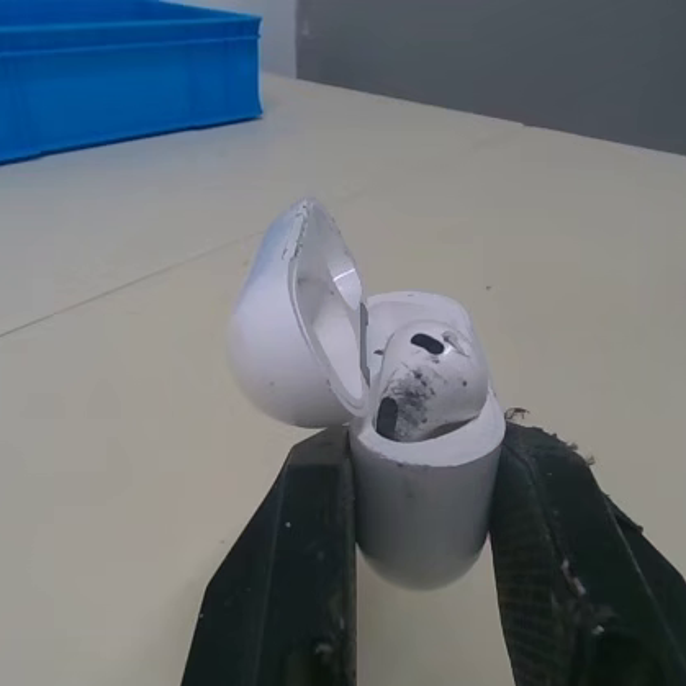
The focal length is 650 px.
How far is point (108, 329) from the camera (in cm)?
26.4
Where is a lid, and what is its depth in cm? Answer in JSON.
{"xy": [300, 315], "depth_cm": 7.6}
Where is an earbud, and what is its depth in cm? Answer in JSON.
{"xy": [431, 383], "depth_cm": 7.6}
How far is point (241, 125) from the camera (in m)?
0.559
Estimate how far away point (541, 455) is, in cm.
7.7
